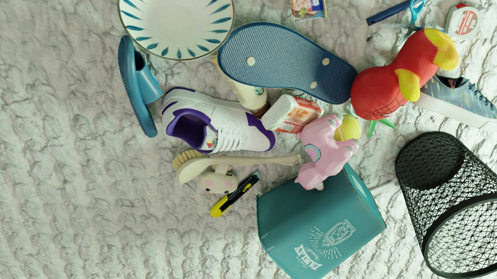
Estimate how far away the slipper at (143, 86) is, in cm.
76.7
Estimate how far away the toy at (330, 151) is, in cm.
83.8
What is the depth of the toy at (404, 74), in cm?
77.6
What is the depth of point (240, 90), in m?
0.766
